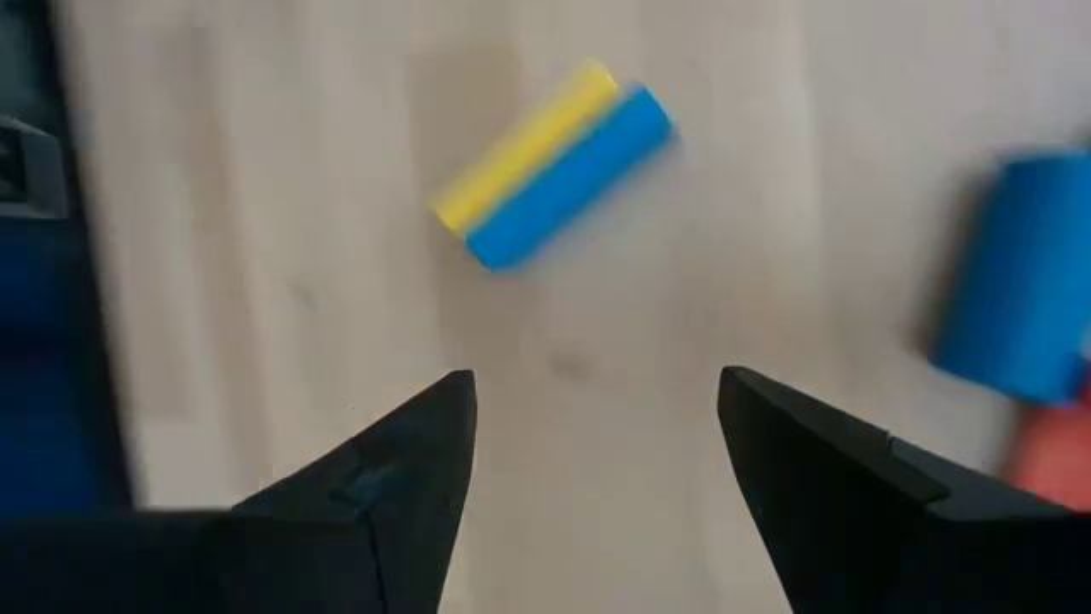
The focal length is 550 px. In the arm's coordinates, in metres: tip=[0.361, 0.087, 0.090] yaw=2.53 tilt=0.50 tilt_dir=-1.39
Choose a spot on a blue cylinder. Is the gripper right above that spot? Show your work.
Blue cylinder: at (1013, 333)
Where the gripper would land: (664, 359)
Offset right in the image ≈ 0.091 m
Offset up in the image ≈ 0.013 m
Image right, in the arm's axes = (cos(yaw), sin(yaw)) = (cos(2.53), sin(2.53)) = (-0.819, 0.574)
Image up, in the arm's axes = (-sin(yaw), cos(yaw)) = (-0.574, -0.819)
Move = offset right × image right + offset up × image up = 0.091 × (-0.819, 0.574) + 0.013 × (-0.574, -0.819) = (-0.082, 0.042) m
Target = tip + move = (0.361, 0.087) + (-0.082, 0.042) = (0.279, 0.129) m
Length of the move = √((-0.082)² + 0.042²) = 0.092 m
Lined up (within 0.02 m)? 0.092 ≥ 0.02, so no
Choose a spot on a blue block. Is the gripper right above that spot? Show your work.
Blue block: at (631, 133)
Where the gripper would land: (664, 359)
Offset right in the image ≈ -0.006 m
Offset up in the image ≈ 0.071 m
Image right, in the arm's axes = (cos(yaw), sin(yaw)) = (cos(2.53), sin(2.53)) = (-0.819, 0.574)
Image up, in the arm's axes = (-sin(yaw), cos(yaw)) = (-0.574, -0.819)
Move = offset right × image right + offset up × image up = -0.006 × (-0.819, 0.574) + 0.071 × (-0.574, -0.819) = (-0.036, -0.062) m
Target = tip + move = (0.361, 0.087) + (-0.036, -0.062) = (0.325, 0.025) m
Length of the move = √((-0.036)² + (-0.062)²) = 0.072 m
Lined up (within 0.02 m)? 0.072 ≥ 0.02, so no
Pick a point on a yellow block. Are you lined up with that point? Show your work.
Yellow block: at (529, 150)
Where the gripper would land: (664, 359)
Offset right in the image ≈ -0.038 m
Offset up in the image ≈ 0.068 m
Image right, in the arm's axes = (cos(yaw), sin(yaw)) = (cos(2.53), sin(2.53)) = (-0.819, 0.574)
Image up, in the arm's axes = (-sin(yaw), cos(yaw)) = (-0.574, -0.819)
Move = offset right × image right + offset up × image up = -0.038 × (-0.819, 0.574) + 0.068 × (-0.574, -0.819) = (-0.008, -0.078) m
Target = tip + move = (0.361, 0.087) + (-0.008, -0.078) = (0.353, 0.009) m
Length of the move = √((-0.008)² + (-0.078)²) = 0.078 m
Lined up (within 0.02 m)? 0.078 ≥ 0.02, so no
